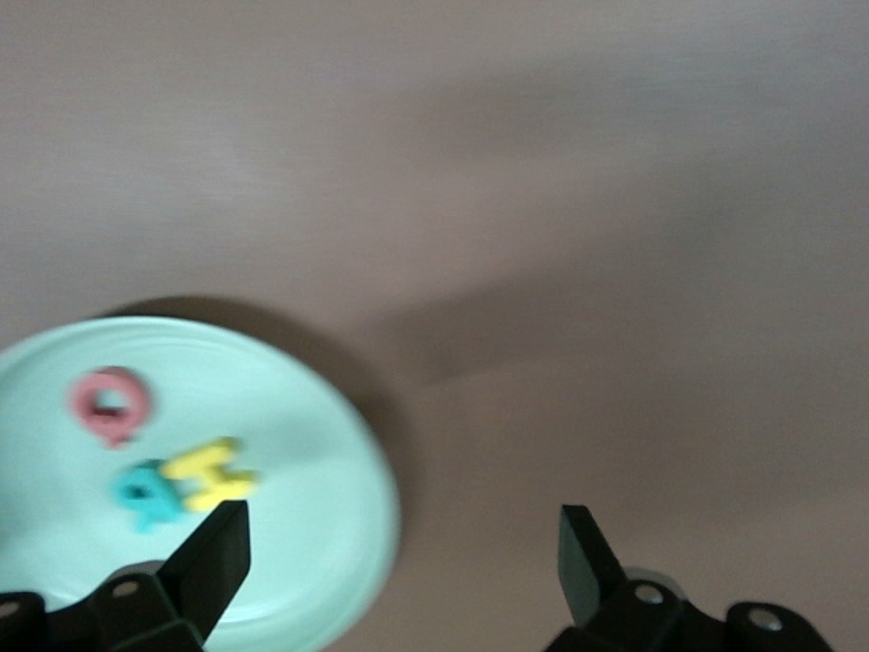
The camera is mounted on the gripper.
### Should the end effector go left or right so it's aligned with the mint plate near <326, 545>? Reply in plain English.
To bring the tool in line with the mint plate near <326, 545>, nudge it left.

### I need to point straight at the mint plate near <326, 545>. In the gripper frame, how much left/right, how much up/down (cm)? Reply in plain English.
The sideways and vertical offset from the gripper's axis to the mint plate near <326, 545> is 4.8 cm to the left and 5.7 cm down.

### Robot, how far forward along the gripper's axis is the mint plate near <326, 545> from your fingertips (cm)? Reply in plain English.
The forward distance from the fingertips along the gripper's axis to the mint plate near <326, 545> is 10.2 cm.

